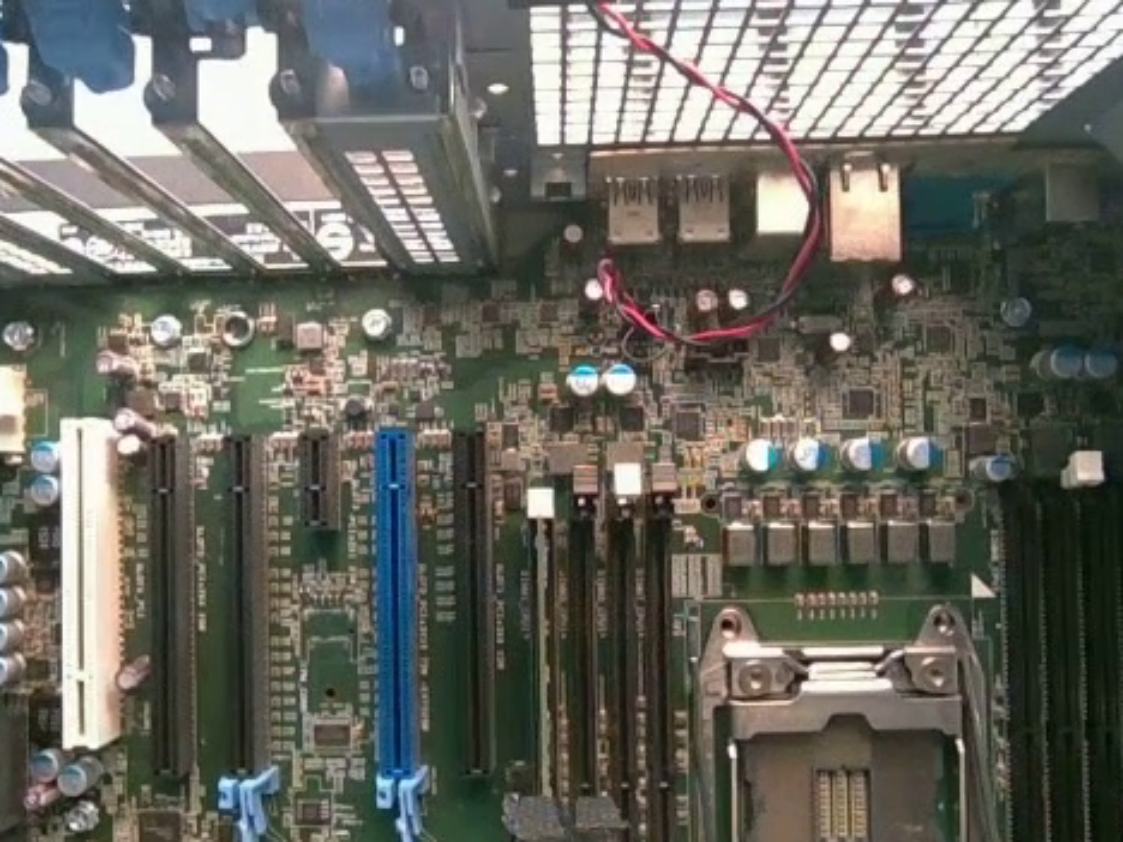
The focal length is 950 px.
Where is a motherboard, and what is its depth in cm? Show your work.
Position in the image: (394, 560)
Edge pixels: (2, 610), (1019, 588)
Apparent size = sqrt((1019 - 2)**2 + (610 - 588)**2) = 1017 px
True size ~ 27.2 cm
Depth = focal length * true size / apparent size = 950 * 27.2 / 1017 = 25.4 cm
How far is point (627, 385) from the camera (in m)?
0.246
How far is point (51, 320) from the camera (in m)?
0.262
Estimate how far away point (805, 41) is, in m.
0.168
